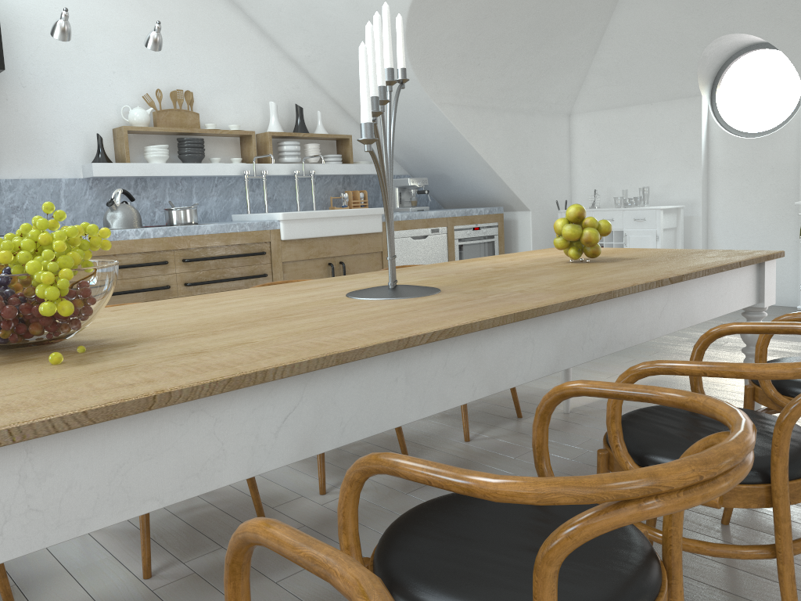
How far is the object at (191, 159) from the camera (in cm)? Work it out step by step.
Endpoints: (178, 156), (204, 156)
Real span ≈ 21.1 cm
Span in the image = 204 − 178 = 26 px
Focal length ≈ 690 px
Depth = focal length × real span / span in the image = 690 × 21.1 / 26 = 560.0 cm
